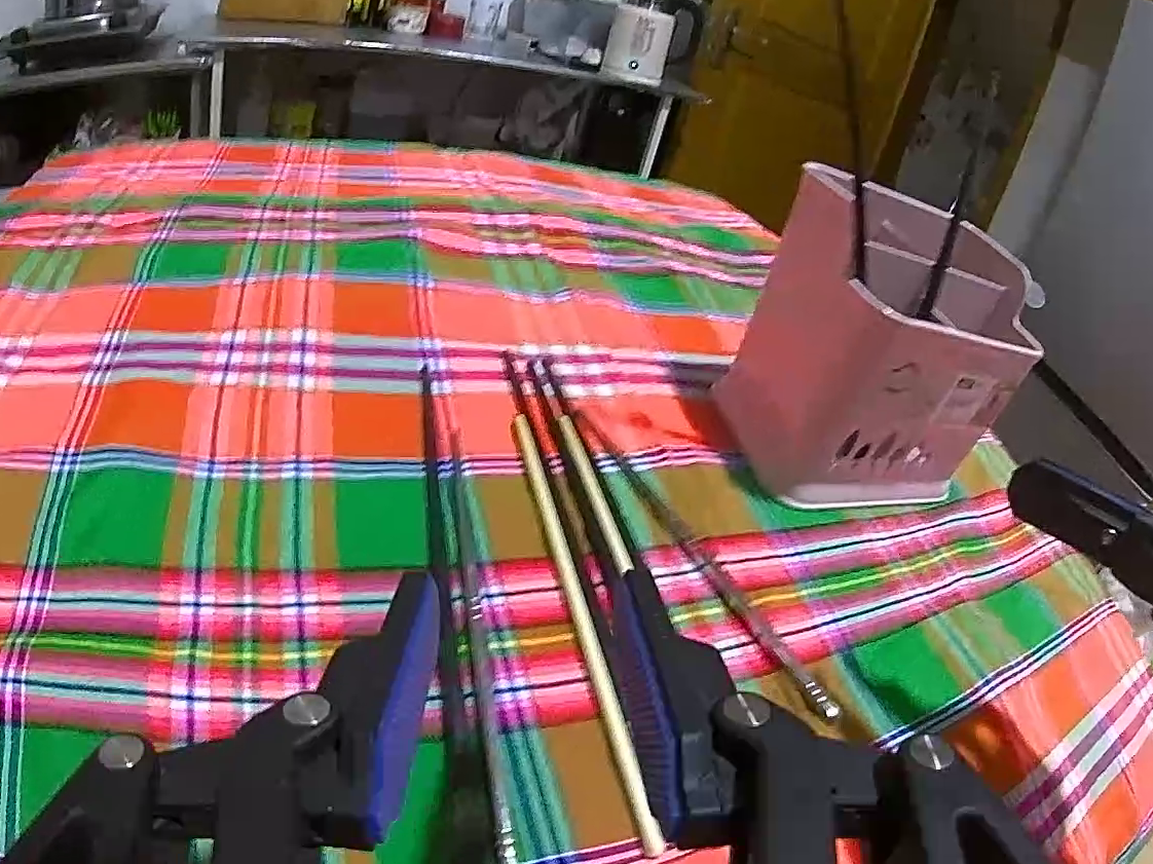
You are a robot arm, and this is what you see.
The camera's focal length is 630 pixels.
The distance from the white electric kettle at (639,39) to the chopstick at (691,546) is 131.9 centimeters.
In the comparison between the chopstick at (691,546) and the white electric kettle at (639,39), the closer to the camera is the chopstick.
